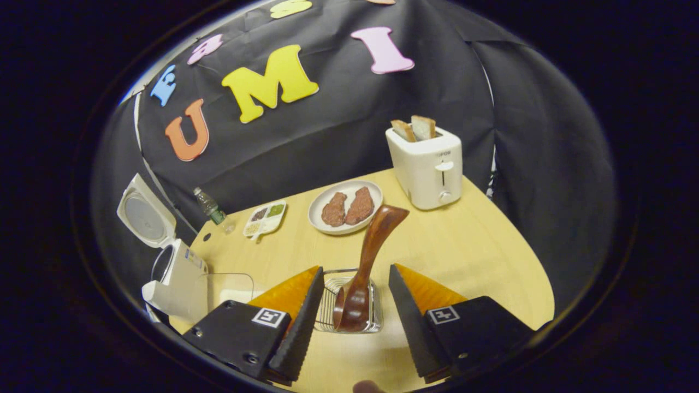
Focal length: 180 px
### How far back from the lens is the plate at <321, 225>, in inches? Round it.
17 inches

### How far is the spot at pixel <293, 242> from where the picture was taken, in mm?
415 millimeters

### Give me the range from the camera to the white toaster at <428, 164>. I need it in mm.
292 millimeters

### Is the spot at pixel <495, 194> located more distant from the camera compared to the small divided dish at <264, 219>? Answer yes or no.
Yes

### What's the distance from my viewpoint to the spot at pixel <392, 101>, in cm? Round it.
54 centimeters

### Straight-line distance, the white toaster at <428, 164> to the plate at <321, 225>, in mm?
289 millimeters

